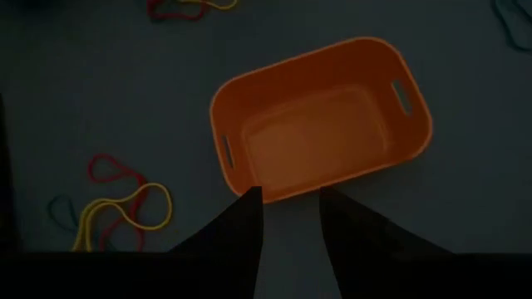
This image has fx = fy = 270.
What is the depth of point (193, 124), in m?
0.28
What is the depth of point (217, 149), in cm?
20.8
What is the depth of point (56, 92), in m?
0.32
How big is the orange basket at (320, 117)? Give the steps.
Real span ≈ 15.8 cm
Edges: (217, 151), (417, 87)
Span in the image = √((417 − 217)² + (151 − 87)²) = 210 px
